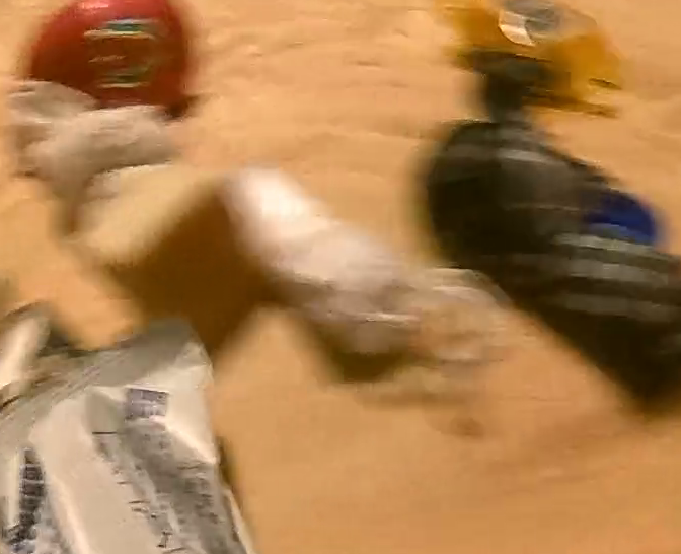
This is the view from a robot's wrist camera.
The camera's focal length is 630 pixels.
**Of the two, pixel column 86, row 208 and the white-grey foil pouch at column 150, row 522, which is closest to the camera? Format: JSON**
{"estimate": "white-grey foil pouch at column 150, row 522"}

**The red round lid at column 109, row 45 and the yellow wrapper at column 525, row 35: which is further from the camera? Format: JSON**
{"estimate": "yellow wrapper"}

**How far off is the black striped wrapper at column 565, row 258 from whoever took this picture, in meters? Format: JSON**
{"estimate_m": 0.161}

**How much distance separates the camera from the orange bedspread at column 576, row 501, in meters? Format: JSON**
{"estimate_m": 0.130}

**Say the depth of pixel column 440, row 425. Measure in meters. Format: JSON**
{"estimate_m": 0.147}

